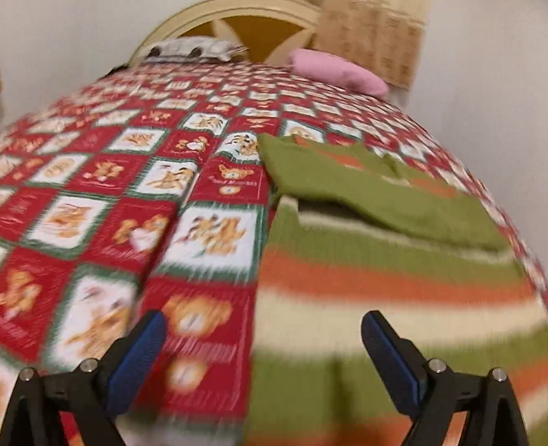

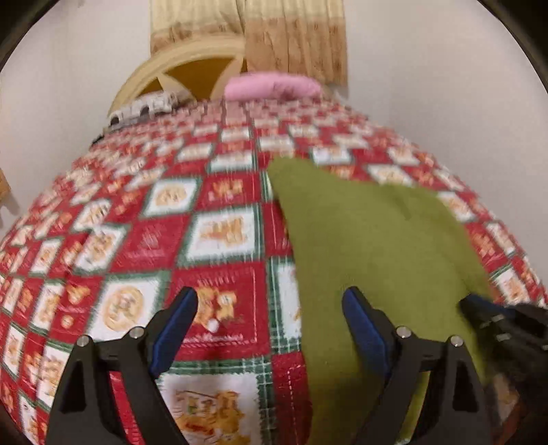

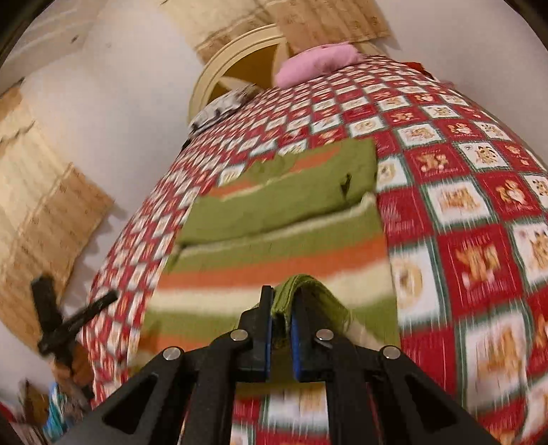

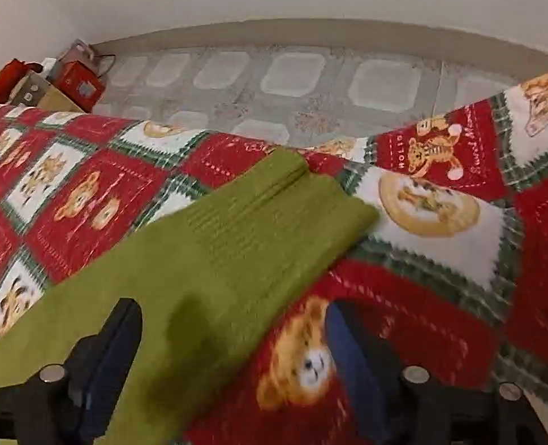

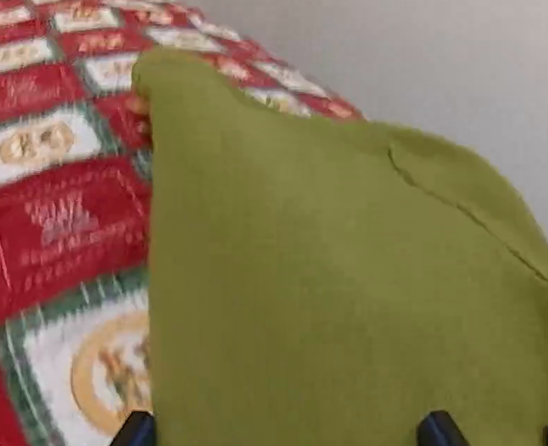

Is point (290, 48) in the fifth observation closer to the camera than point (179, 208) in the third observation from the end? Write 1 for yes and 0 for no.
0

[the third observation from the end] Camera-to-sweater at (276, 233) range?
About 33 cm.

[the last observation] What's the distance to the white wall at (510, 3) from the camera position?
About 92 cm.

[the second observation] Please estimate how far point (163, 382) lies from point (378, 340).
About 15 cm.

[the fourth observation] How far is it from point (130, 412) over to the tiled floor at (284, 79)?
About 111 cm.

